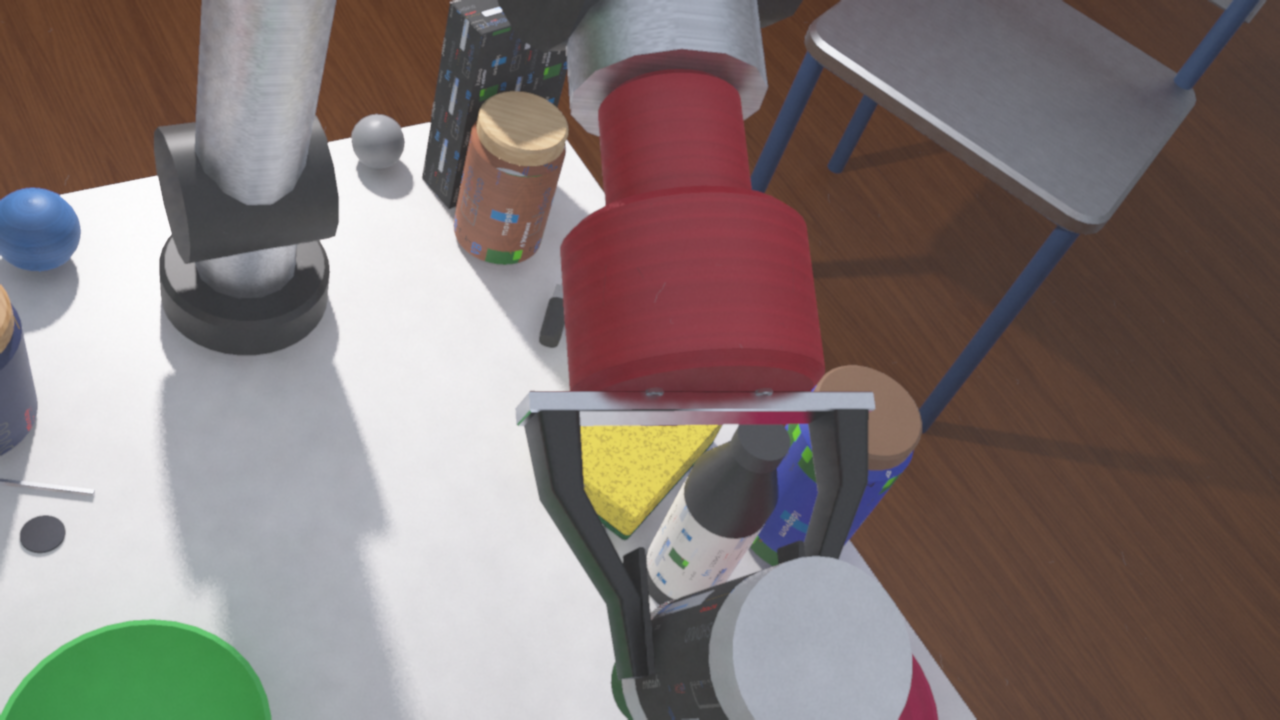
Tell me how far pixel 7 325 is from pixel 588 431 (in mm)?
342

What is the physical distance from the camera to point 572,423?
0.335 meters

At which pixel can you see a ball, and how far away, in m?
[38, 229], 0.755 m

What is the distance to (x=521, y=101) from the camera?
83.5cm

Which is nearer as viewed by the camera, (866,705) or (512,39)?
(866,705)

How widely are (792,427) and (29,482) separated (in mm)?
444

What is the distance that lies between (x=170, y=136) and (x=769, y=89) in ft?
5.315

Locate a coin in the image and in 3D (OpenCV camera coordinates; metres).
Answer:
(42, 534), at (-0.336, 0.098, 0.684)

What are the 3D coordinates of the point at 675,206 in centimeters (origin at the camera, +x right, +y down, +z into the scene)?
(1.0, -4.3, 33.6)

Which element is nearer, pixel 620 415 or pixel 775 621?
pixel 775 621

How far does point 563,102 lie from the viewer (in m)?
2.027

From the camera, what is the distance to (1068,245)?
4.827 feet

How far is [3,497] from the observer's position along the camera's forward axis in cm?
69.3

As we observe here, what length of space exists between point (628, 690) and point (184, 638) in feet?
1.238

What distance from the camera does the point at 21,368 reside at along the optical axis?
26.64 inches

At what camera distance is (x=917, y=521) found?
168.2cm

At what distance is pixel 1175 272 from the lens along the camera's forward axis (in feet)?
7.128

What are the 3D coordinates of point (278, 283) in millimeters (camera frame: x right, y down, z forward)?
(-232, -49, 782)

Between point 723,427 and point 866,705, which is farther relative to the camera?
point 723,427
